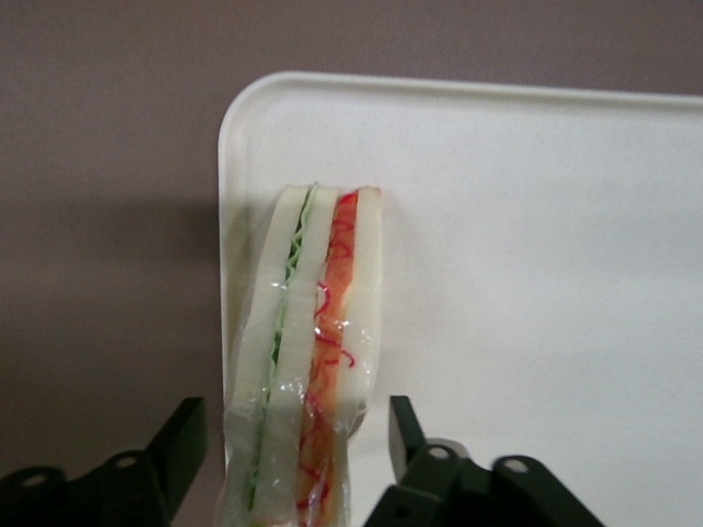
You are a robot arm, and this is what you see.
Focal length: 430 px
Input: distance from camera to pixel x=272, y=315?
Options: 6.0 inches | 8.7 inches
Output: 6.0 inches
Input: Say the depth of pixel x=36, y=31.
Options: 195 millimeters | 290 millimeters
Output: 195 millimeters
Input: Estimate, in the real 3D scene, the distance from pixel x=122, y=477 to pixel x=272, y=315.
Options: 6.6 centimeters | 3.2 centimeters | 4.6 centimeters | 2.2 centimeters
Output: 6.6 centimeters
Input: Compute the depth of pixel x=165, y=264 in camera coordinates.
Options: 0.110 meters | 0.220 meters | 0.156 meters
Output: 0.220 meters
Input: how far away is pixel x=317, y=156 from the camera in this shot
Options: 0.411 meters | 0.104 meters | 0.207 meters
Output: 0.207 meters
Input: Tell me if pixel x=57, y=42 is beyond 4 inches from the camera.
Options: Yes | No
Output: Yes
